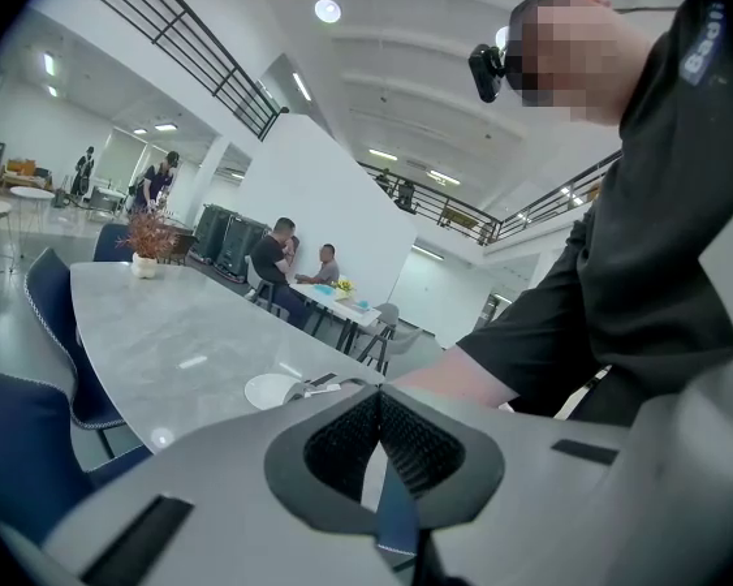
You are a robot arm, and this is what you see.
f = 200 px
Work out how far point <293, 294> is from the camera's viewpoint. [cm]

Maybe 184 centimetres.

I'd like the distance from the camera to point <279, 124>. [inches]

That's 139 inches.

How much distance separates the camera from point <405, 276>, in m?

The camera is 5.75 metres from point <405, 276>.

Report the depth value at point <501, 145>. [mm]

Looks like 3406 millimetres.

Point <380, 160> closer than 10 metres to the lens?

yes

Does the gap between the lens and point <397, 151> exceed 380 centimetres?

yes

